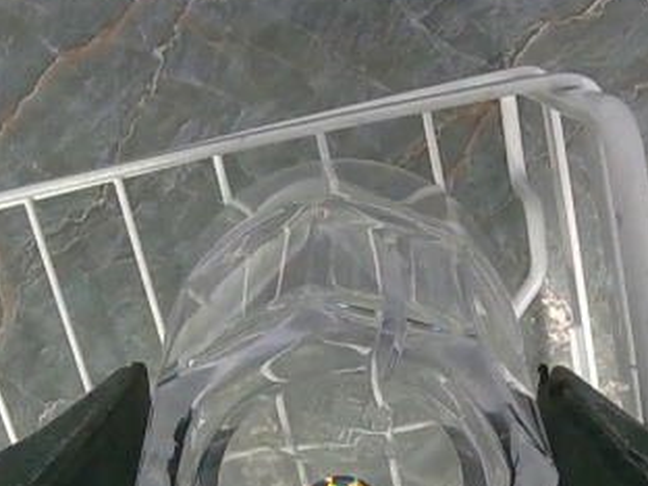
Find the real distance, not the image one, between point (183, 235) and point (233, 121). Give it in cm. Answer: 4.0
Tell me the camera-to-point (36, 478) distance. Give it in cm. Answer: 9.5
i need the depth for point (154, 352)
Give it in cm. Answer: 27.0
